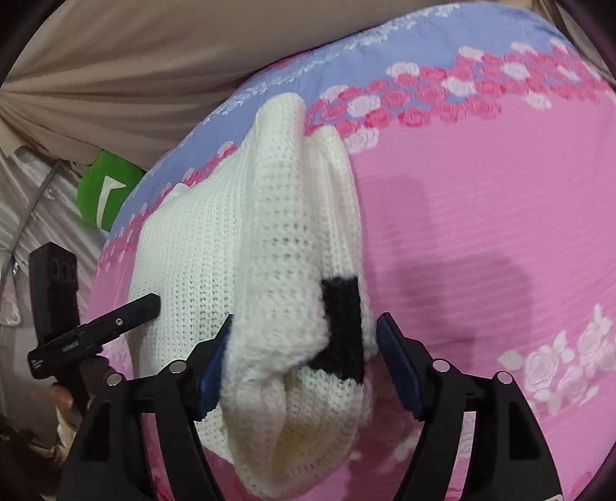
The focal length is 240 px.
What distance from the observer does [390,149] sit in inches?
7.41

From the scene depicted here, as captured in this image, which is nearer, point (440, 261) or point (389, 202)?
point (440, 261)

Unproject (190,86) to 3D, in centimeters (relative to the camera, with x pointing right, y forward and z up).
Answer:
(-29.9, 42.7, 43.4)

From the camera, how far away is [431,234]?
0.146m

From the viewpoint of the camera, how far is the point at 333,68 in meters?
0.290

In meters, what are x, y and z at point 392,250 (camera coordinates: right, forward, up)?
(0.057, 0.156, 0.005)

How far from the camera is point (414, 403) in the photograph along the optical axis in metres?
0.063

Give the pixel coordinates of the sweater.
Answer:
[277,247]

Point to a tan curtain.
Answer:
(154, 58)

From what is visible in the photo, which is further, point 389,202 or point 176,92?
point 176,92

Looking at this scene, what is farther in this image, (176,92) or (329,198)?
(176,92)

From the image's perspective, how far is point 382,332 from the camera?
10.4 cm

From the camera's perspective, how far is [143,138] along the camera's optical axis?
57.6 cm

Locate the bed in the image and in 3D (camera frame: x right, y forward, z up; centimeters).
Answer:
(481, 216), at (11.9, 13.0, 2.9)

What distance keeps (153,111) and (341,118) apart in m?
0.603

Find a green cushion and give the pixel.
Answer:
(103, 193)

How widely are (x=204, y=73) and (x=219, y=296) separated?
0.552m

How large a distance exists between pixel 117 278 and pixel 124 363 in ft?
0.793

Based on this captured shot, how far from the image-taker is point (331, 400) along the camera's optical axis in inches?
3.81

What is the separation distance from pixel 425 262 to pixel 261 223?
0.342 ft

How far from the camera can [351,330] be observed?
0.107 m
